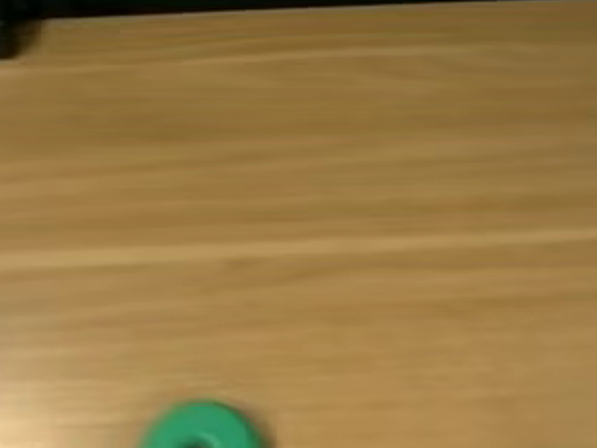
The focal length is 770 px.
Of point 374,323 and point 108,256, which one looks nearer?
point 374,323

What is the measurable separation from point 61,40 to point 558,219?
38.2 cm

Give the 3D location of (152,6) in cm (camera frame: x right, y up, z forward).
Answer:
(-13.6, 20.3, 69.7)

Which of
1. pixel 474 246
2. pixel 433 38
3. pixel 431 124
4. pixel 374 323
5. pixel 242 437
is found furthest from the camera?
pixel 433 38

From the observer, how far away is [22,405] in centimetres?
39.0

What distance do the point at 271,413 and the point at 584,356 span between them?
0.16 metres

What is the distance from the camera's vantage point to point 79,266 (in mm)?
442

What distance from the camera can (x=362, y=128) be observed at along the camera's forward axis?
1.653ft

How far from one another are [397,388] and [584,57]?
0.30m

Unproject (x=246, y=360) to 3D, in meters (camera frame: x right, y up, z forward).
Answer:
(-0.027, -0.070, 0.402)

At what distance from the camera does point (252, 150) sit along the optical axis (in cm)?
49.5

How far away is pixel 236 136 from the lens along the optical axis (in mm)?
503

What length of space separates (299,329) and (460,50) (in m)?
0.26

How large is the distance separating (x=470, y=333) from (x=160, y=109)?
25.8 cm

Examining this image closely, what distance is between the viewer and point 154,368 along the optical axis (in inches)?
15.79

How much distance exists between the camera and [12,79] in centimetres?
54.8

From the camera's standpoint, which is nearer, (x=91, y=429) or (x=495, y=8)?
(x=91, y=429)

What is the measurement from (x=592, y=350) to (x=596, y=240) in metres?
0.07

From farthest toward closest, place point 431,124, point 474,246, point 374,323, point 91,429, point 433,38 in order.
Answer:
point 433,38, point 431,124, point 474,246, point 374,323, point 91,429

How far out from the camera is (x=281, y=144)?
49.7cm

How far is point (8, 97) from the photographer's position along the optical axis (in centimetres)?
53.5

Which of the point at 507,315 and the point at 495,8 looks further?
the point at 495,8

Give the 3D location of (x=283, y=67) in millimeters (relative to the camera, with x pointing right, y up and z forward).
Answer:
(-10, 113, 544)
